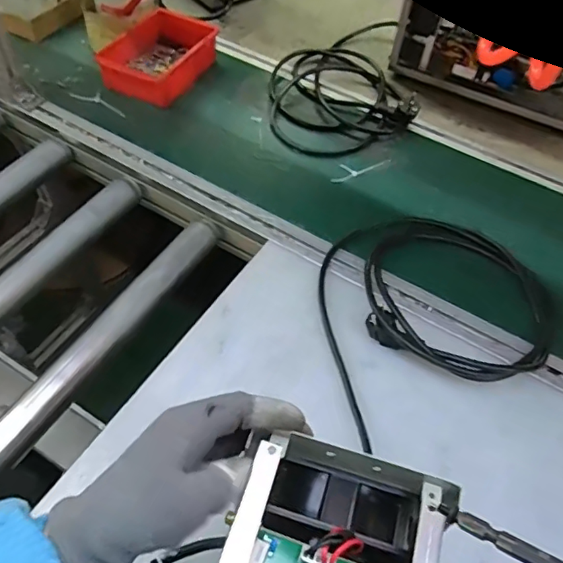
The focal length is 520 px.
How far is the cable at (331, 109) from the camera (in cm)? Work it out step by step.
Edge pixels: (281, 142), (414, 95)
True size ≈ 24.8 cm
Size in the image = √((414 - 281)² + (142 - 95)²) = 141 px
Distance from the camera = focal length × true size / size in the image = 520 × 24.8 / 141 = 91.5 cm
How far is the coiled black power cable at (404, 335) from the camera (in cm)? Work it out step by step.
Edge pixels: (344, 392), (547, 290)
True size ≈ 28.2 cm
Size in the image = √((547 - 344)² + (392 - 290)²) = 227 px
Distance from the camera = focal length × true size / size in the image = 520 × 28.2 / 227 = 64.6 cm
